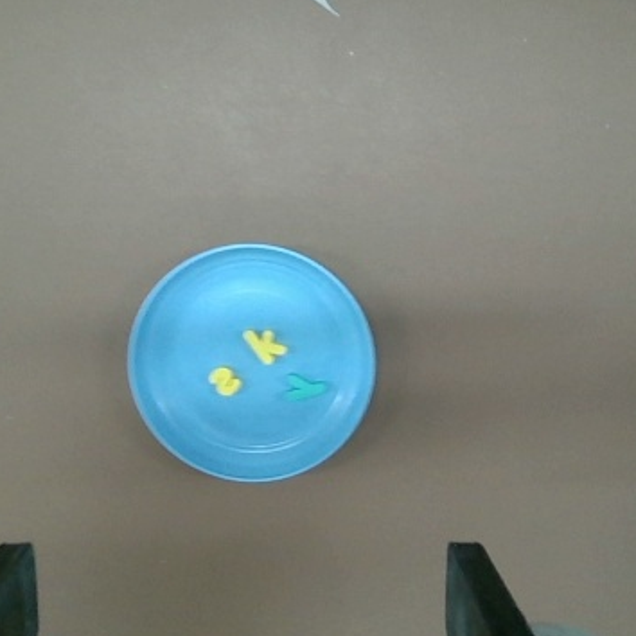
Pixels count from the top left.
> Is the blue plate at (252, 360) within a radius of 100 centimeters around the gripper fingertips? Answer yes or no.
yes
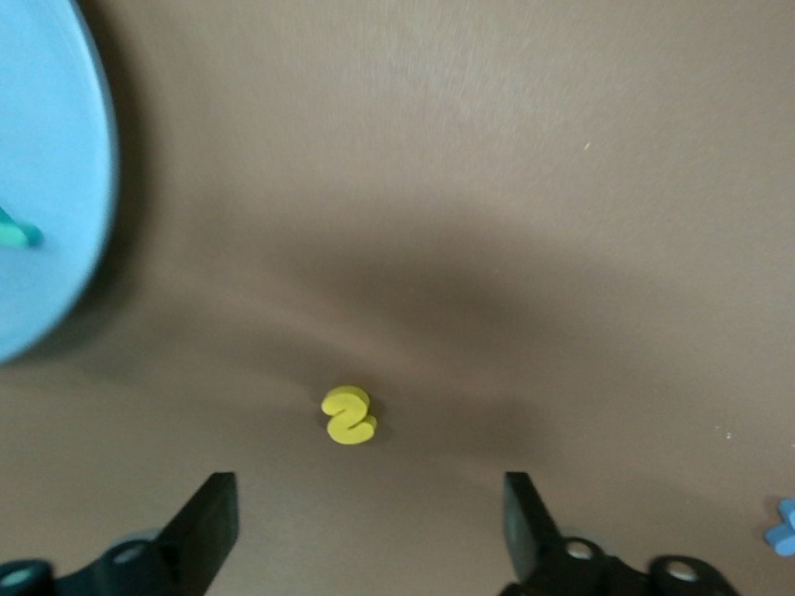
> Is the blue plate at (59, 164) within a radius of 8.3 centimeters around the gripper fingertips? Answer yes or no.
no
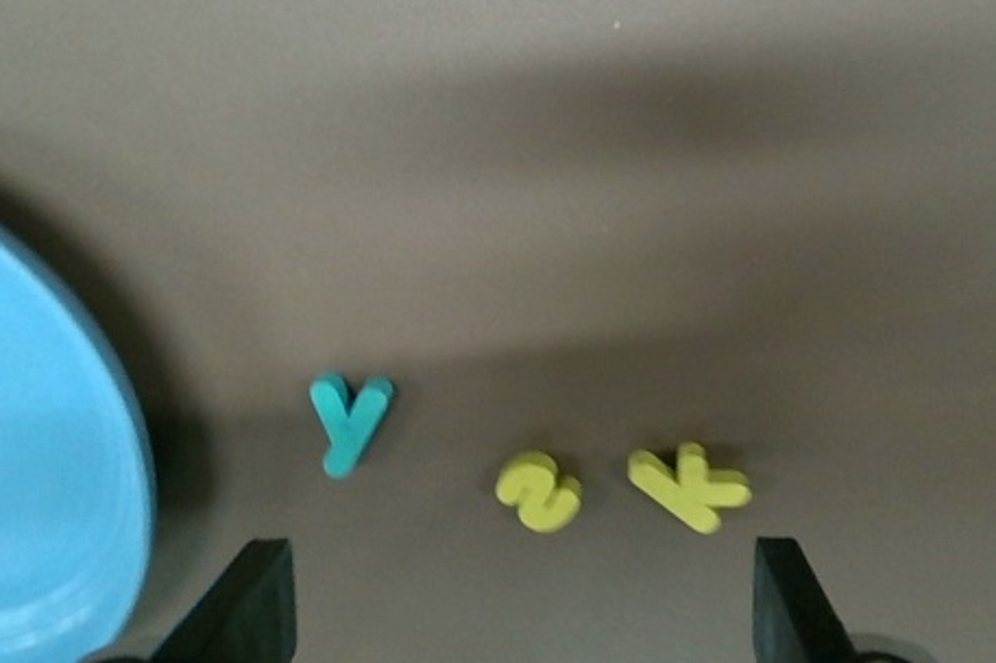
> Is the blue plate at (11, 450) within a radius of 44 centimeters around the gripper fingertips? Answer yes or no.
yes
